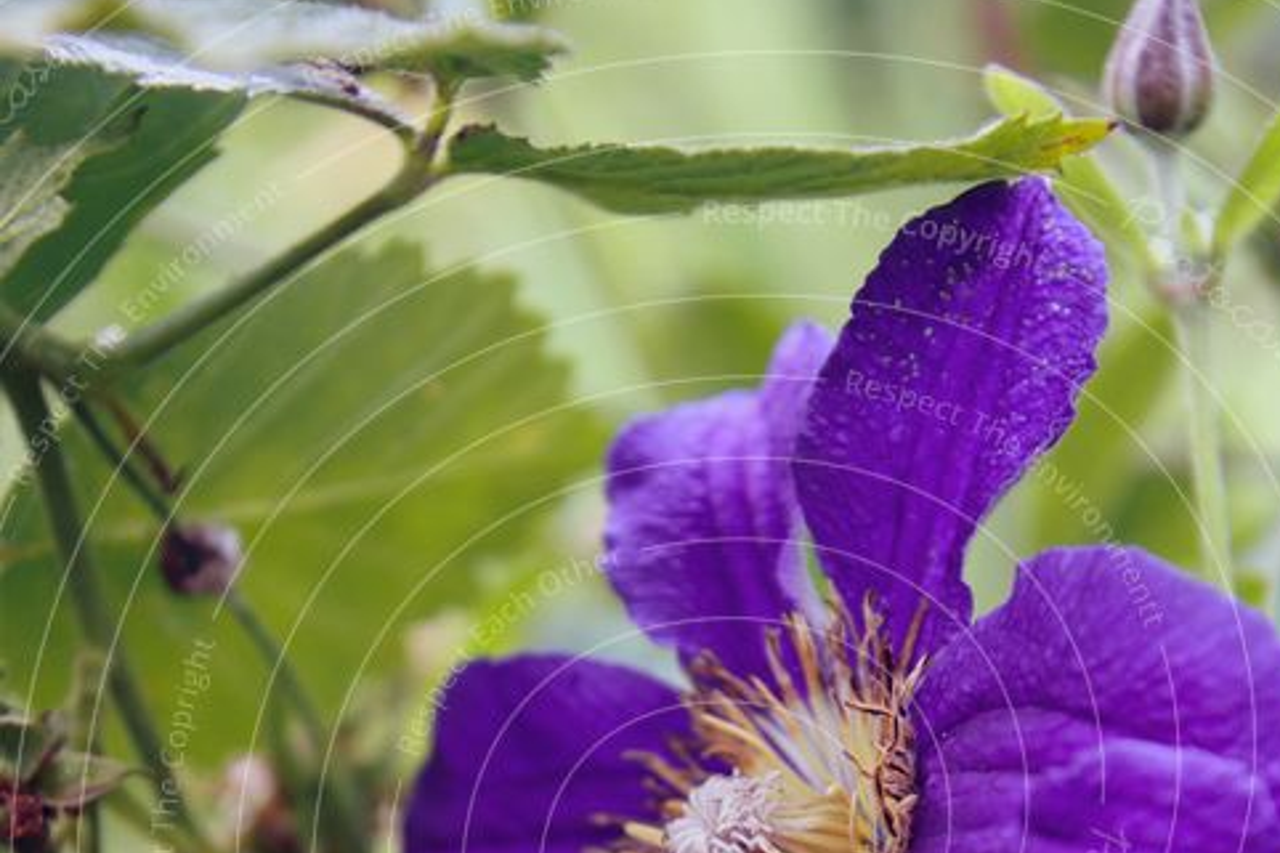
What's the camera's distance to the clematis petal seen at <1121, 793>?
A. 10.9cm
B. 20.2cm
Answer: B. 20.2cm
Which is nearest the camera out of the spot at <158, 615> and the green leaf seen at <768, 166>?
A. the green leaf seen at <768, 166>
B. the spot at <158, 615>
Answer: A. the green leaf seen at <768, 166>
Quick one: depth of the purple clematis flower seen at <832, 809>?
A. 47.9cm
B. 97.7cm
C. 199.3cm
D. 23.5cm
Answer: D. 23.5cm
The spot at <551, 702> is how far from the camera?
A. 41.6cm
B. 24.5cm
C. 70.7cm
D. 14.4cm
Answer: B. 24.5cm
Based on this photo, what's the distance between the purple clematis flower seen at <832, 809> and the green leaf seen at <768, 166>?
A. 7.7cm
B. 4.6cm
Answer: B. 4.6cm
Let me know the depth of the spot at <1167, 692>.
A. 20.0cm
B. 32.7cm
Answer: A. 20.0cm
